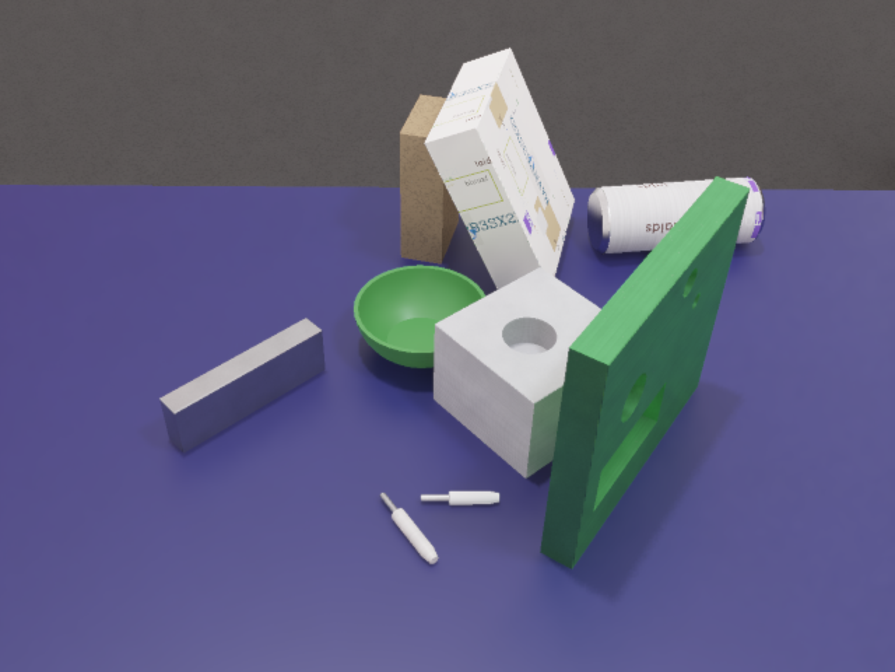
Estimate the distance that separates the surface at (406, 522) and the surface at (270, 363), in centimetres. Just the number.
14.5
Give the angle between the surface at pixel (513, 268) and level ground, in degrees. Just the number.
90
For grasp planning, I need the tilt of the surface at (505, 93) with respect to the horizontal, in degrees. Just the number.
64
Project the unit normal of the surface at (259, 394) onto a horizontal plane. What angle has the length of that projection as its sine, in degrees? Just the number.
90
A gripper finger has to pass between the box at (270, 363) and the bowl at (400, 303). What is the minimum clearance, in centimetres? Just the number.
2.5
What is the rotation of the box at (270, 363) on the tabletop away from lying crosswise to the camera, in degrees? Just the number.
44
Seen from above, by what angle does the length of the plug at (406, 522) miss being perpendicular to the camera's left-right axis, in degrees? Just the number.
35
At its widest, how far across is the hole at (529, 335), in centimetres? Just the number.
3.5
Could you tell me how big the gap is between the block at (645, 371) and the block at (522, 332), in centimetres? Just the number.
1.0
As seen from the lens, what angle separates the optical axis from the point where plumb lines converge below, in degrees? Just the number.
48
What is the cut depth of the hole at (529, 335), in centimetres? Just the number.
2.2
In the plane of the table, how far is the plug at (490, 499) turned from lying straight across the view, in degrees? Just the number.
2
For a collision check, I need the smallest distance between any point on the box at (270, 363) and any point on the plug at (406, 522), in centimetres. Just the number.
11.4
